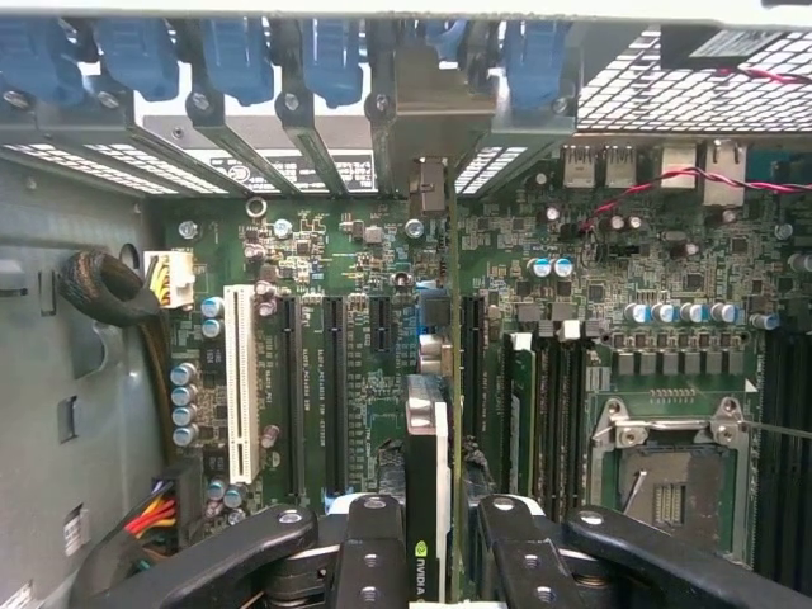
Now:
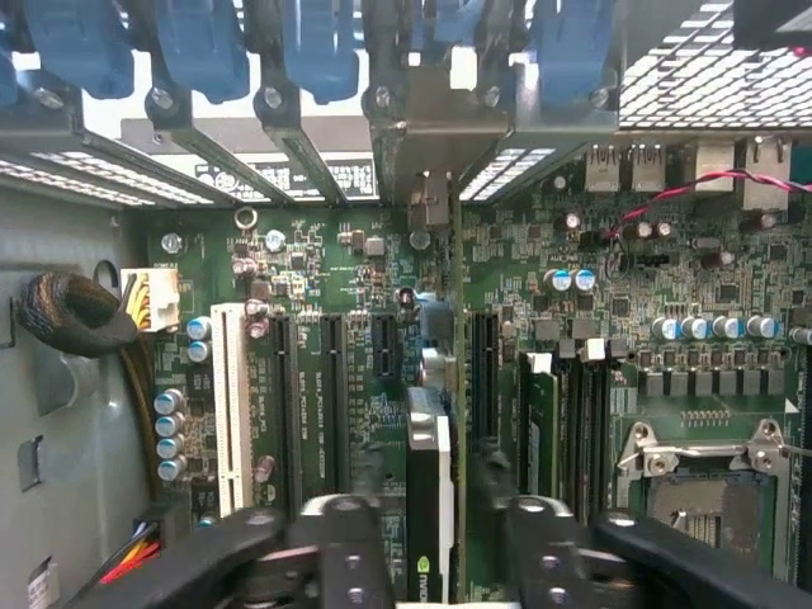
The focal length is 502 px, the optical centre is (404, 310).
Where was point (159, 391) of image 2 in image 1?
[174, 364]
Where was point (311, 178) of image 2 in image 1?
[318, 171]
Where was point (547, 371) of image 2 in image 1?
[527, 348]
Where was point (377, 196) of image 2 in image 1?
[376, 189]
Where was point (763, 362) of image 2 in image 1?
[725, 345]
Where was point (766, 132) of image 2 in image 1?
[723, 136]
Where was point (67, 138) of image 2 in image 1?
[121, 133]
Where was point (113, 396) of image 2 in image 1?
[133, 367]
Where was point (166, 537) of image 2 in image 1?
[181, 495]
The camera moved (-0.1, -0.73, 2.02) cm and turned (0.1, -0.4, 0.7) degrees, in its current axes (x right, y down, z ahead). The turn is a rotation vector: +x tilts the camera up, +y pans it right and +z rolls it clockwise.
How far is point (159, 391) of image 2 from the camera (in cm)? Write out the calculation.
In image 1: (174, 364)
Lens distortion: small
With the camera's turn undone = (174, 364) rotated by (-0.1, 0.4, -0.7) degrees = (179, 367)
Parallax in y = 367 - 391 = -24 px
Pixels from centre = 367 - 310 = 57 px
Depth = (focal length * move down - pixels from centre * move ahead) / parallax = (502 * (-0.73) - 57 * 2.02) / (-24) = (-366.46 - 115.14) / (-24) = -481.6 / (-24) = 20.1 cm
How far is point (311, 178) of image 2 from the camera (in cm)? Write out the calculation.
In image 1: (318, 171)
Lens distortion: small
With the camera's turn undone = (318, 171) rotated by (-0.1, 0.4, -0.7) degrees = (320, 173)
Parallax in x = 320 - 311 = 9 px, too small to triangulate
Depth by eye ~ 14.8 cm
